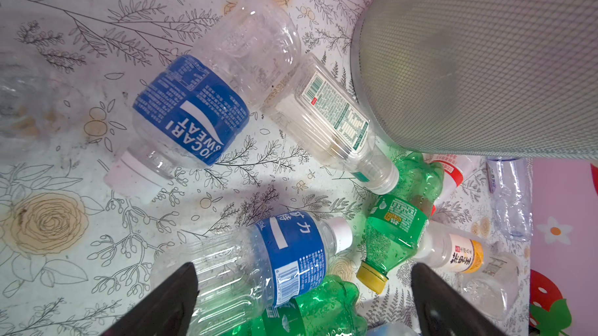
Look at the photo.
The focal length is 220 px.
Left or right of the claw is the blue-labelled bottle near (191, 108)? Pretty sure it's left.
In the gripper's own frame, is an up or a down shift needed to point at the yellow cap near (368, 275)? In the gripper's frame, the vertical direction toward the yellow cap near (368, 275) is down.
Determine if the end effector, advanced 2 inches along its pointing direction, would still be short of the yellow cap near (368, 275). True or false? true
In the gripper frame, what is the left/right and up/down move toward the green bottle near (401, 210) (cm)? To line the gripper up with the green bottle near (401, 210) in its own frame, it should move 11 centimeters right and 8 centimeters down.
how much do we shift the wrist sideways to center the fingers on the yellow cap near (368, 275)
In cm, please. That's 7 centimeters right.
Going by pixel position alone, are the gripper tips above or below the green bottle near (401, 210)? In the photo, the gripper tips are below the green bottle near (401, 210).
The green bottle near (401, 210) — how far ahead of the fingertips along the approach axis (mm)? Roughly 128 millimeters.
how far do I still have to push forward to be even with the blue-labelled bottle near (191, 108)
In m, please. Roughly 0.07 meters ahead of the tips.
